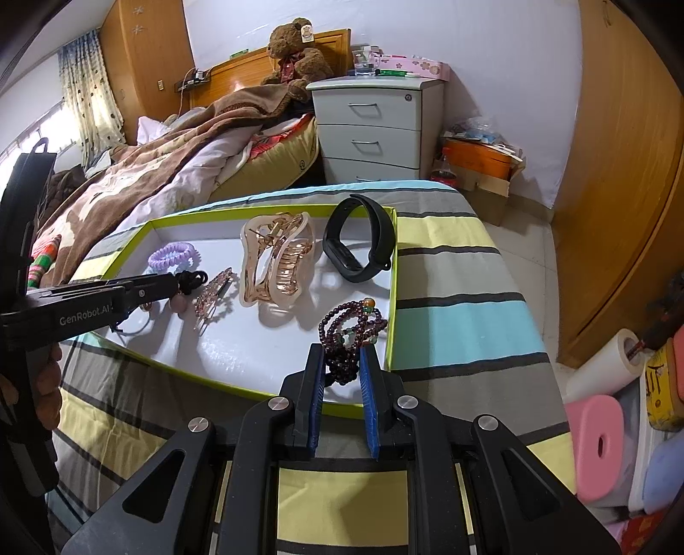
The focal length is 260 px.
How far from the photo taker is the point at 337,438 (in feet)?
0.403

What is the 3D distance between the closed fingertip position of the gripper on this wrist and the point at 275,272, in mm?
66

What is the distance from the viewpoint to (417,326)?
16.3 centimetres

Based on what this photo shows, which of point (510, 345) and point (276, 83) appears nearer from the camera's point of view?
point (510, 345)

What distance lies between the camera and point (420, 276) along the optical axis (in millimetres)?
190

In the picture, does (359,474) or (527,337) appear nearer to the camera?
(359,474)

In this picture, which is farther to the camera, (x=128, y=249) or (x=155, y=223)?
(x=155, y=223)

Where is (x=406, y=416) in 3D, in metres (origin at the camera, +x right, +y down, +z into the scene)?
(0.020, 0.040, 0.071)

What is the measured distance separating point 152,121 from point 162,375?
210.5 centimetres

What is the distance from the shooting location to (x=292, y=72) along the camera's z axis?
2.632 ft

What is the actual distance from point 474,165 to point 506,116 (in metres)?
0.341

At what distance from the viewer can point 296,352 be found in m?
0.158

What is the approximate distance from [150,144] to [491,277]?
5.258ft

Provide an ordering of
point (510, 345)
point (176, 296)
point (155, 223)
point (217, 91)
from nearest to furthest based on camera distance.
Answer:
point (510, 345), point (176, 296), point (155, 223), point (217, 91)

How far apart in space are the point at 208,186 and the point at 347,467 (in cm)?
71.4

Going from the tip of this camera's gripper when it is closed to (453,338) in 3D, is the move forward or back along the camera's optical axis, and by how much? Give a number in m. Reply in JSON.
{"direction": "forward", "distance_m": 0.024}

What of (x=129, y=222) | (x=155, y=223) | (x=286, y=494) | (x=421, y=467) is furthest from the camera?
(x=129, y=222)

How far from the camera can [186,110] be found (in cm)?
148.3

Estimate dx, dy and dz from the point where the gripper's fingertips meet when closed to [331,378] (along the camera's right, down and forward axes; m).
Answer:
(-0.005, 0.007, -0.009)

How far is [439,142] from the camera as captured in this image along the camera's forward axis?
36.33 inches

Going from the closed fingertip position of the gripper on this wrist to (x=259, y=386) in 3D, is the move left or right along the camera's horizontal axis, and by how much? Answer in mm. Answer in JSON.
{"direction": "left", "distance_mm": 49}

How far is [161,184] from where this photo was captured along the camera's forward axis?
58.5 cm

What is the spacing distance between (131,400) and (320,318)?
0.162 metres

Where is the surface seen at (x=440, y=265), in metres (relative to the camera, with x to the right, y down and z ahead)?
(0.078, -0.016, 0.194)

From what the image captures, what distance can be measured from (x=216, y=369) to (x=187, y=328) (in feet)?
0.160

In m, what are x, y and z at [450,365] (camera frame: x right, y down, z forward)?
(0.065, 0.047, 0.142)

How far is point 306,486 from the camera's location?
10.5 cm
